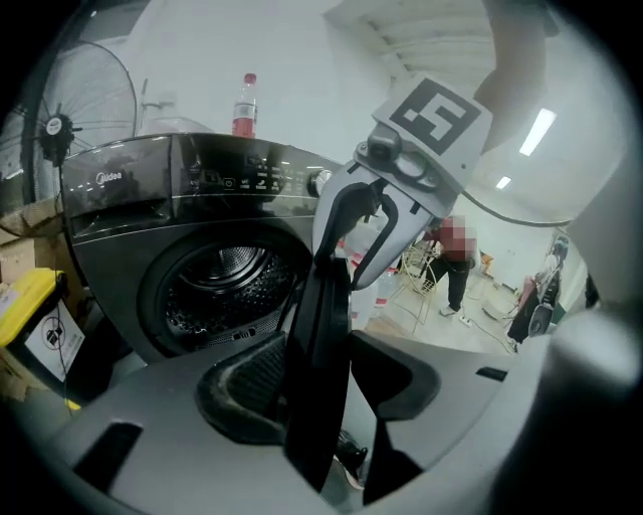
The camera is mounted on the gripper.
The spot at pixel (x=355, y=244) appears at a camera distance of 1.582 m.
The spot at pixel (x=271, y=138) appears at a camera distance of 0.806 m.
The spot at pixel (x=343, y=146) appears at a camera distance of 1.164 m.
